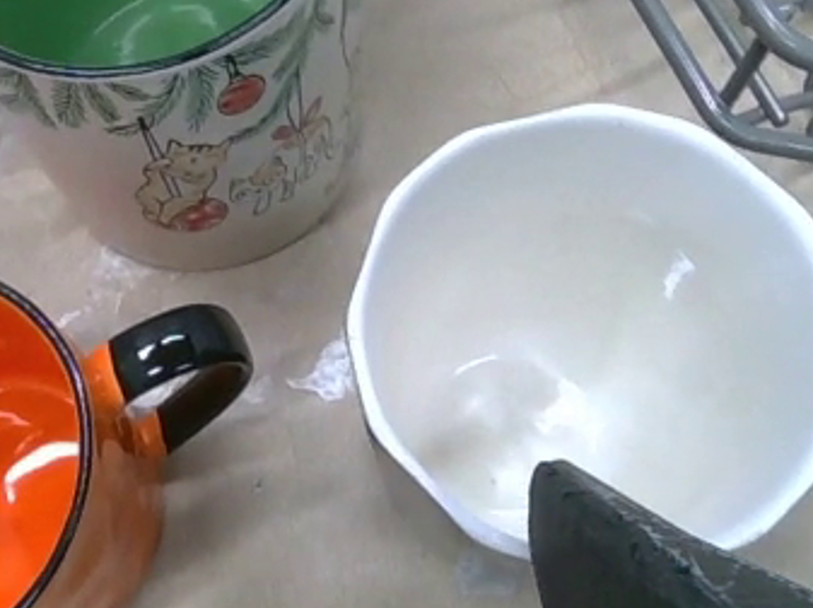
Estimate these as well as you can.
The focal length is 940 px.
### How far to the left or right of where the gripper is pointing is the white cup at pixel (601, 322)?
7.2 centimeters right

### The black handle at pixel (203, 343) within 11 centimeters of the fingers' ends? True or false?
true

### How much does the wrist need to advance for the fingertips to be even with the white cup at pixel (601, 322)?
about 5.1 centimeters

